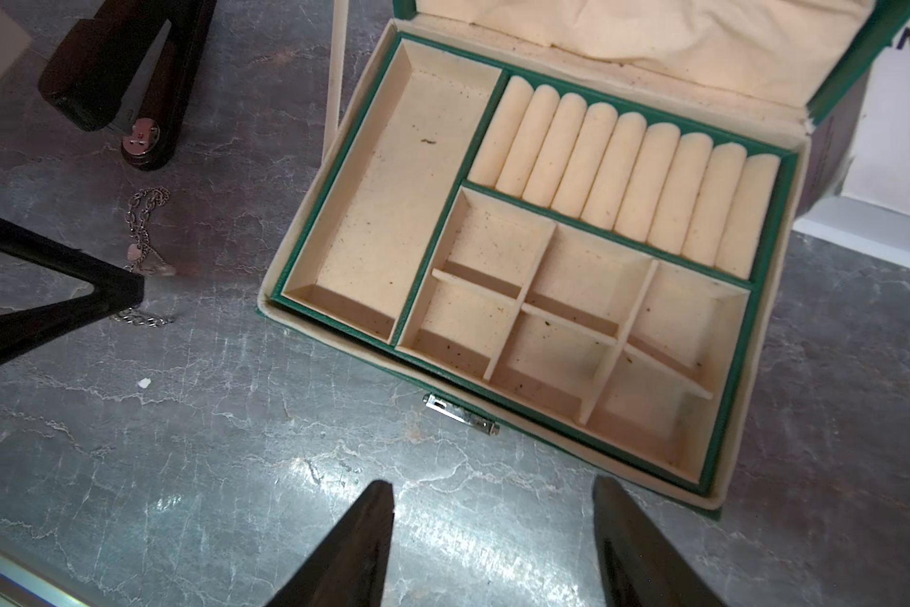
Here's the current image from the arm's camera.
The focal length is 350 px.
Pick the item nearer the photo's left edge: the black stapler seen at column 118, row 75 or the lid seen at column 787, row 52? the black stapler
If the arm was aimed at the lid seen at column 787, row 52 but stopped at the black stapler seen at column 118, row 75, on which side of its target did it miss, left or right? left
